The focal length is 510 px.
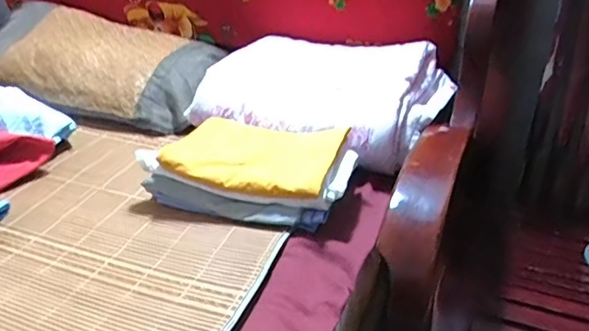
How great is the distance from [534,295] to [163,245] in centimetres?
56.5

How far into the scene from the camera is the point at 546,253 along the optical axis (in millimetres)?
929

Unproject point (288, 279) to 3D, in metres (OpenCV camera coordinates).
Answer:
(-0.007, 0.148, 0.662)

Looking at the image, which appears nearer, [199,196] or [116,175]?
[199,196]

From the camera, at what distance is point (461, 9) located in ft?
3.486

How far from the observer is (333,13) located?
46.22 inches

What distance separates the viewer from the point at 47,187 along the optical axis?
87.9 cm

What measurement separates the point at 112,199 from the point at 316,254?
36.7 centimetres

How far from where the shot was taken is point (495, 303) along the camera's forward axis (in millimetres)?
768

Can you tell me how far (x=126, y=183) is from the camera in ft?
2.897

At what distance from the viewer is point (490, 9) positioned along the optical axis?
989 mm

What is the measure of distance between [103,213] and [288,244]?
0.317 m

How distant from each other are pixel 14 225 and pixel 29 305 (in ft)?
0.642

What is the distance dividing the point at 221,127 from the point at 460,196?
0.589m

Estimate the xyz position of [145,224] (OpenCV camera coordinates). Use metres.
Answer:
(-0.225, 0.089, 0.777)

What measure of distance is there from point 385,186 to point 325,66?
34.1 cm

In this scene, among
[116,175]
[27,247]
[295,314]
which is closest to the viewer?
[295,314]

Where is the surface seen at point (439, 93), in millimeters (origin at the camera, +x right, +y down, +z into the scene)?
(302, -150, 1066)

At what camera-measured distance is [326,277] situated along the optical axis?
0.675m

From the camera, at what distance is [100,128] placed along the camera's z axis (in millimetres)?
1062

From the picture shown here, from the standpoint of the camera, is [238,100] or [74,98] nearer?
[238,100]

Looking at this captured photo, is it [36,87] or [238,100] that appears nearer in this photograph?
[238,100]

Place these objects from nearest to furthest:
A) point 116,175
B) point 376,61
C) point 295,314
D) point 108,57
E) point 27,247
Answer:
point 295,314, point 27,247, point 116,175, point 376,61, point 108,57
